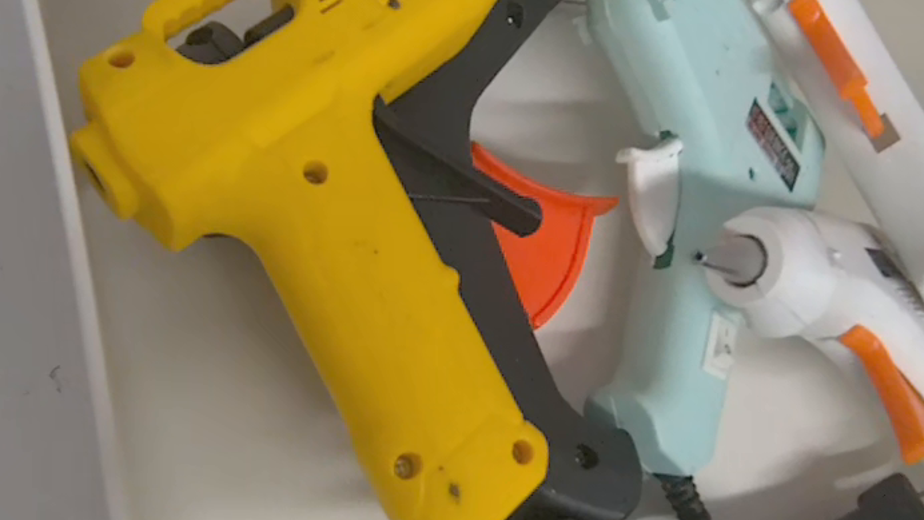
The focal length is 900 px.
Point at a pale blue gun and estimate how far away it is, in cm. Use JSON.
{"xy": [727, 155], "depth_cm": 23.0}
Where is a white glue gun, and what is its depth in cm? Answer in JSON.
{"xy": [807, 273], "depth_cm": 21.2}
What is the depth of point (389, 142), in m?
0.196
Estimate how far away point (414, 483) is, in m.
0.173
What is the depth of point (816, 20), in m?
0.235
